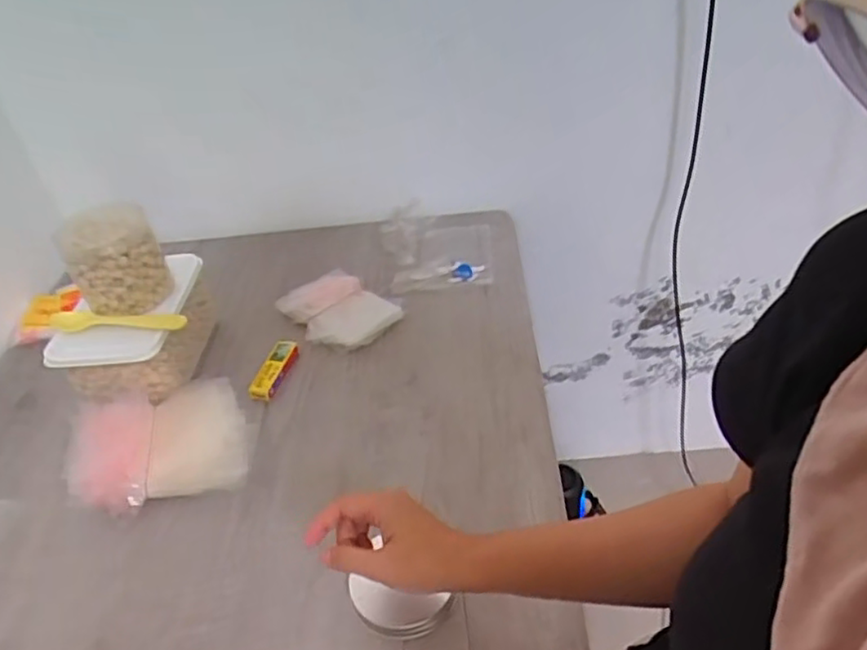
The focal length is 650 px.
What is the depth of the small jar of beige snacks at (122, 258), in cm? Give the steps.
Opposite edges: (93, 207), (135, 315)
Actual size ~ 12.9 cm
Size in the image = sqrt((135 - 93)**2 + (315 - 207)**2) = 116 px
Depth = focal length * actual size / size in the image = 650 * 12.9 / 116 = 72.3 cm
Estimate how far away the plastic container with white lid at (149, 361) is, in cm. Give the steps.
Opposite edges: (75, 390), (210, 292)
Actual size ~ 19.5 cm
Size in the image = sqrt((210 - 75)**2 + (390 - 292)**2) = 167 px
Depth = focal length * actual size / size in the image = 650 * 19.5 / 167 = 75.9 cm
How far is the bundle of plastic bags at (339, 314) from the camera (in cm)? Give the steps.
Opposite edges: (312, 281), (370, 342)
Actual size ~ 10.7 cm
Size in the image = sqrt((370 - 312)**2 + (342 - 281)**2) = 84 px
Depth = focal length * actual size / size in the image = 650 * 10.7 / 84 = 82.8 cm
